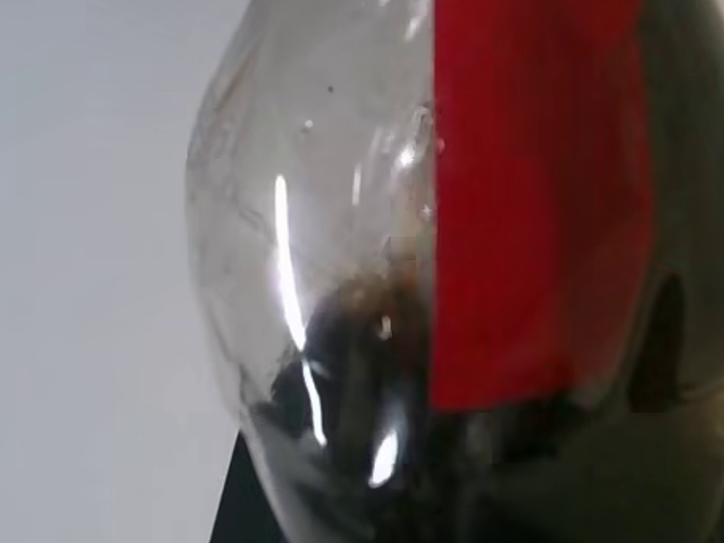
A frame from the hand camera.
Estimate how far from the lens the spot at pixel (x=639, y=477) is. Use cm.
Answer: 7.6cm
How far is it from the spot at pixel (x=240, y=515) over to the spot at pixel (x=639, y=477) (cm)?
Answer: 4.7cm
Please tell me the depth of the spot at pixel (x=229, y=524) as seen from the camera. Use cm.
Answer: 6.8cm
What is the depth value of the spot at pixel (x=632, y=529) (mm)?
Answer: 68mm
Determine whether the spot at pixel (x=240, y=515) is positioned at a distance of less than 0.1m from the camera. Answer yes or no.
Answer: Yes
